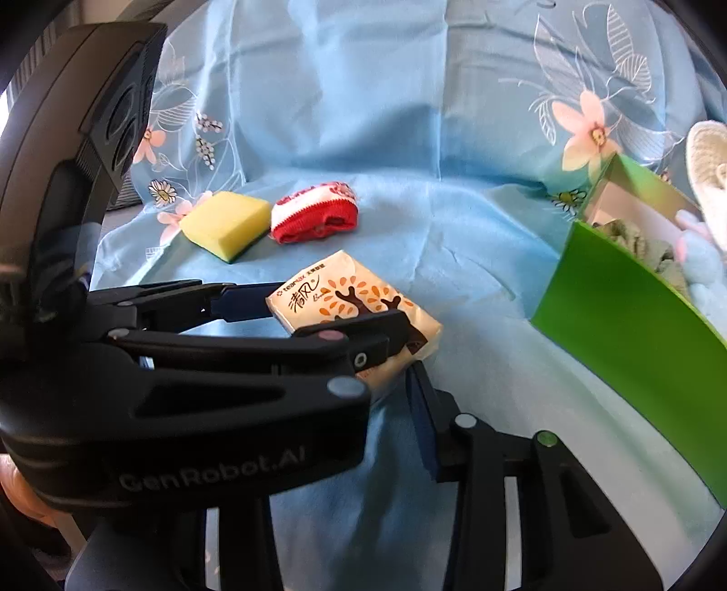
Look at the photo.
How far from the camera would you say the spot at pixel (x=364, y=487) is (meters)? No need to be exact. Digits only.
0.10
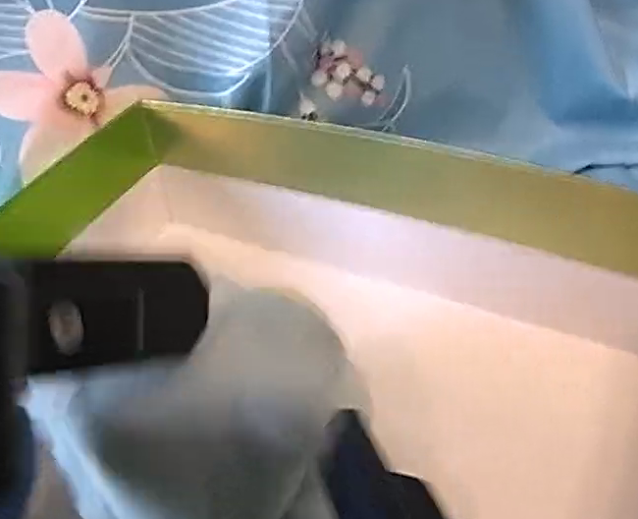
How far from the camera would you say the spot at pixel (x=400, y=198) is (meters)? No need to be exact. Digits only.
0.23
